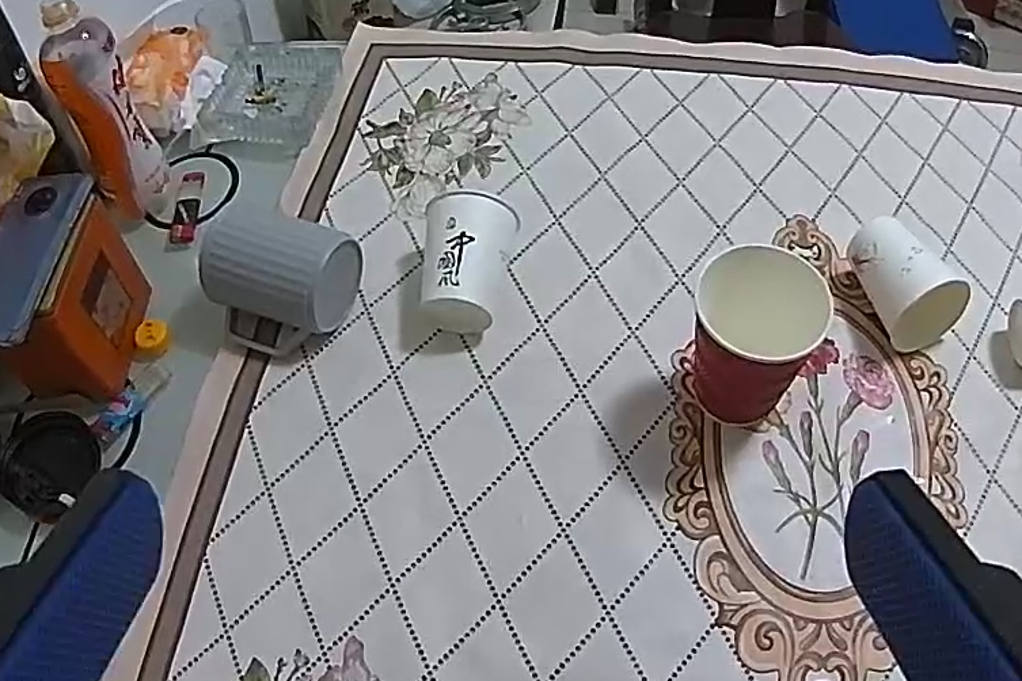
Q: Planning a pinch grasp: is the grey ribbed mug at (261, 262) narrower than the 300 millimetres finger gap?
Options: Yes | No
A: Yes
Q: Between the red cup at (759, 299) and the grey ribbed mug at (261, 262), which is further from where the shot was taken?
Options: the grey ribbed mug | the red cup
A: the grey ribbed mug
